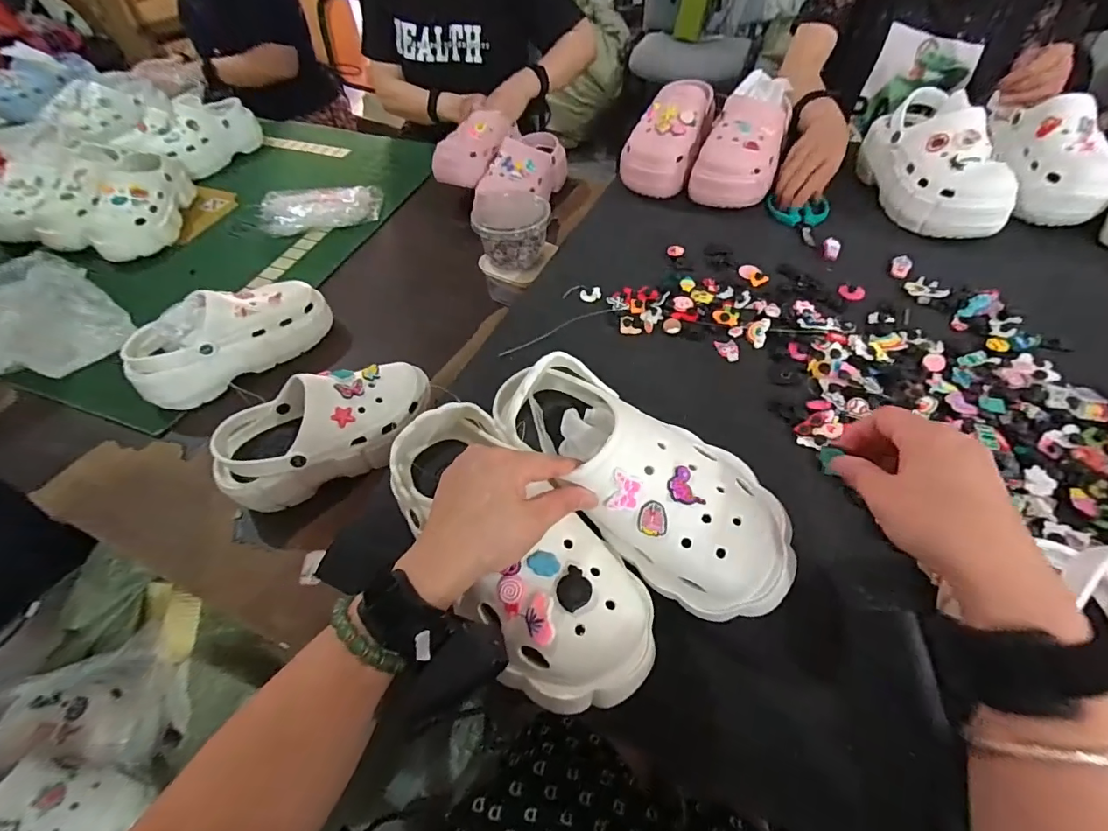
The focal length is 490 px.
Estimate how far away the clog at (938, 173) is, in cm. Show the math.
Endpoints: (858, 173), (1014, 174)
Real size ≈ 21.6 cm
Apparent size = sqrt((1014 - 858)^2 + (174 - 173)^2) = 156 px
Distance = focal length * real size / apparent size = 490 * 21.6 / 156 = 67.8 cm
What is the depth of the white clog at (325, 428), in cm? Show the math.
Endpoints: (213, 477), (429, 380)
Real size ≈ 28.0 cm
Apparent size = sqrt((429 - 213)^2 + (477 - 380)^2) = 237 px
Distance = focal length * real size / apparent size = 490 * 28.0 / 237 = 57.9 cm
